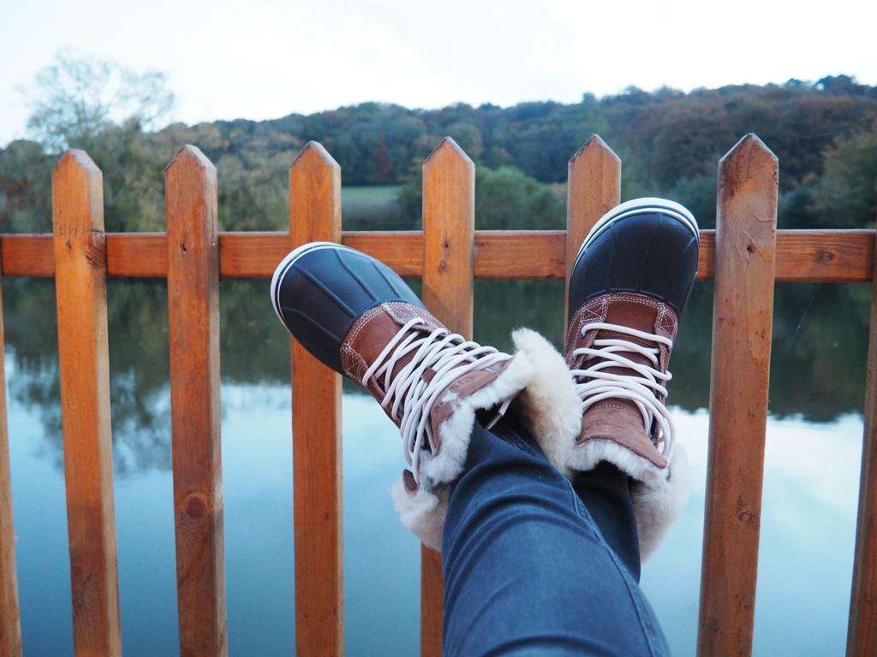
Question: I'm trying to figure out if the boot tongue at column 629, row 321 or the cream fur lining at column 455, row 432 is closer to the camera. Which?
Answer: The cream fur lining.

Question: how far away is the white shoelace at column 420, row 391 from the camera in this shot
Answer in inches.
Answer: Maybe 30.3 in.

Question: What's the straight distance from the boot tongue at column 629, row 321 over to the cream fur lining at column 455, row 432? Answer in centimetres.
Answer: They're about 27.5 cm apart.

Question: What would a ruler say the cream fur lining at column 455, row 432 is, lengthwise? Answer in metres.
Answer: It comes to about 0.189 m.

